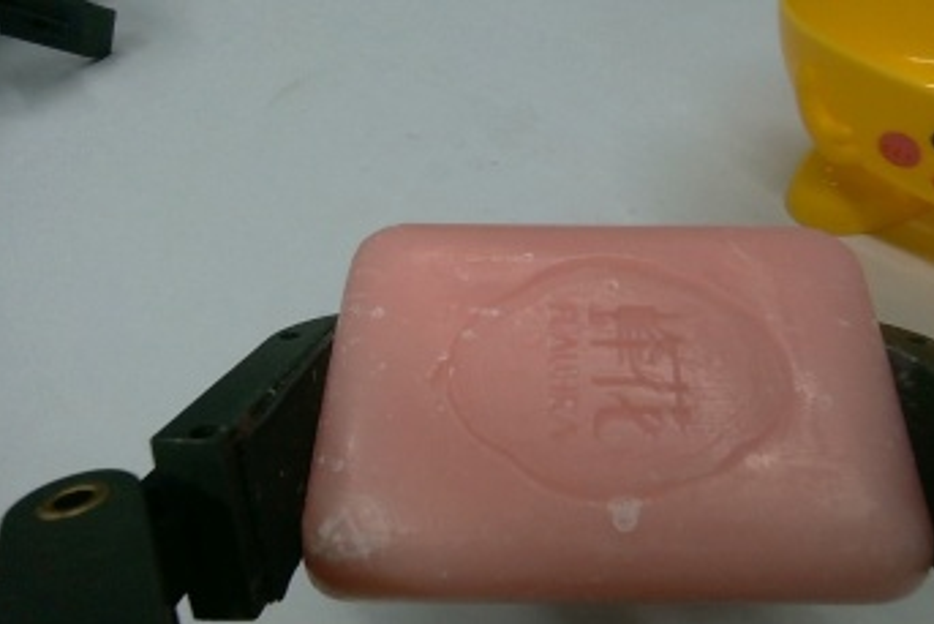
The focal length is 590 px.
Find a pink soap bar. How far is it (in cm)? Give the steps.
Pixel: (614, 429)
Edge pixels: (326, 410), (900, 415)
Size in the image = √((900 - 326)² + (415 - 410)²) = 574 px
True size ≈ 7.2 cm
Depth = focal length · true size / size in the image = 590 · 7.2 / 574 = 7.4 cm
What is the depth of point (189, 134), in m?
0.237
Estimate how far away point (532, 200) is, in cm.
19.4
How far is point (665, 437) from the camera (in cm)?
7.1
